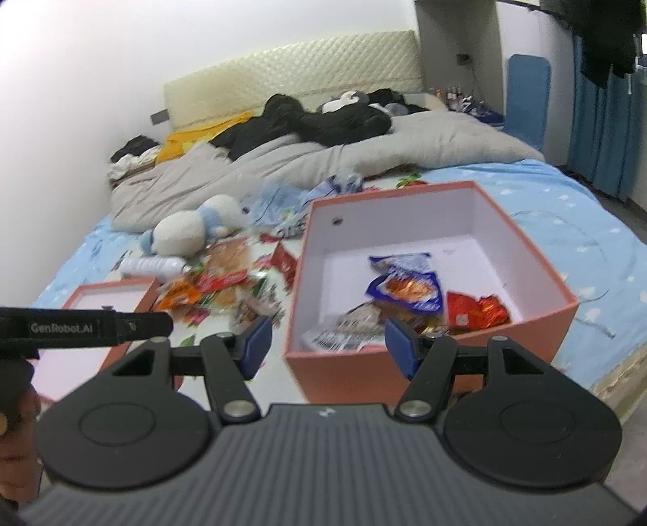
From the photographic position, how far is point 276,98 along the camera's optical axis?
1.263 meters

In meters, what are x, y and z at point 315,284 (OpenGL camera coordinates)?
(-0.020, -0.050, -0.451)

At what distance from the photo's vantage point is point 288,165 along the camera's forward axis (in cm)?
82.1

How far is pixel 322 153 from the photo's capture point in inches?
33.36

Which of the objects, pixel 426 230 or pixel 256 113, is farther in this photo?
pixel 256 113

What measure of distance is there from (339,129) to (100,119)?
1867mm

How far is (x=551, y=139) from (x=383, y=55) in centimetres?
137.1

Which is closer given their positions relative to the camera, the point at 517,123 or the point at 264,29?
the point at 517,123

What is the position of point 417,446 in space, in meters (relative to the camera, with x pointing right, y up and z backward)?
(0.016, -0.036, -0.045)

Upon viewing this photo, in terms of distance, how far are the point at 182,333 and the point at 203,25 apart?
2129 mm

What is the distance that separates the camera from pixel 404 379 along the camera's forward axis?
0.271 meters

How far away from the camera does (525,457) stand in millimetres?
35

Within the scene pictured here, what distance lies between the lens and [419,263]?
488mm

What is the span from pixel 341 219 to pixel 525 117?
1.564m

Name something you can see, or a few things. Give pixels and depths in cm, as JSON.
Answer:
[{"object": "blue-edged packet", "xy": [409, 287], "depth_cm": 43.3}, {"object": "red foil wrapper", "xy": [477, 310], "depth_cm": 37.8}, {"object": "pink box", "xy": [526, 251], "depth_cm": 33.5}, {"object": "pale printed packet", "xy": [348, 330], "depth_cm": 36.1}]

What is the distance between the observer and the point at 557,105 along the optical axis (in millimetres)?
1500

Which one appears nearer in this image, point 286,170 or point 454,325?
point 454,325

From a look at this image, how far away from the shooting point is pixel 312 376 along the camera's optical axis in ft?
0.890
